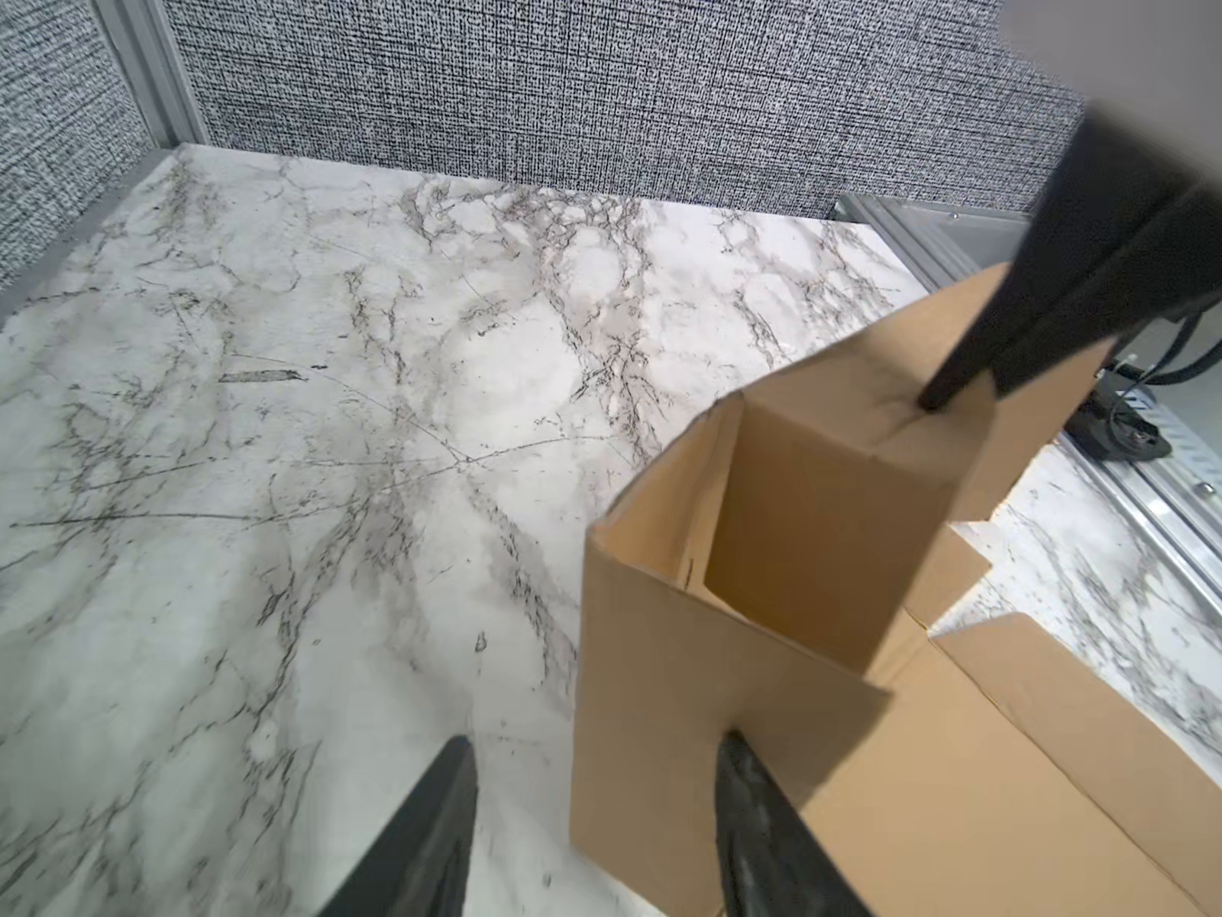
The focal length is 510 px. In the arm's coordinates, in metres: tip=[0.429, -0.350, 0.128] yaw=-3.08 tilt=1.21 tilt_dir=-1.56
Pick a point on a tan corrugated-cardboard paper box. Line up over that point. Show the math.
Tan corrugated-cardboard paper box: pixel (986, 788)
Spot straight below the gripper: (547, 853)
Error right in the picture: about 0.183 m
Error up in the picture: about 0.025 m
Picture right, in the arm's axes = (cos(yaw), sin(yaw)) = (cos(-3.08), sin(-3.08)) = (-0.998, -0.062)
Picture up, in the arm's axes = (-sin(yaw), cos(yaw)) = (0.062, -0.998)
Move = error right * picture right + error up * picture up = 0.183 * (-0.998, -0.062) + 0.025 * (0.062, -0.998) = (-0.181, -0.036) m
New position = tip + move = (0.429, -0.350) + (-0.181, -0.036) = (0.248, -0.386) m
Distance to move = sqrt((-0.181)^2 + (-0.036)^2) = 0.185 m
Lined up to begin with (within 0.02 m)? 0.185 >= 0.02, so no
